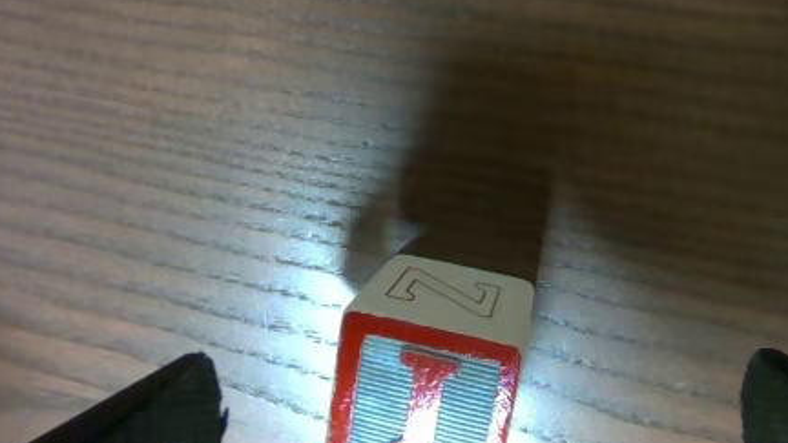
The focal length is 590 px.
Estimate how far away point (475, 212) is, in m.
0.121
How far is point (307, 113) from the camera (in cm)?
12.2
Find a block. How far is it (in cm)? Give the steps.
Position in the image: (435, 329)
Opposite edges: (339, 356), (515, 394)
Size in pixels = √((515 - 339)² + (394 - 356)²) = 180 px
Real size ≈ 2.9 cm
Depth = focal length × real size / size in pixels = 590 × 2.9 / 180 = 9.5 cm
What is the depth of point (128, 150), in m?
0.130
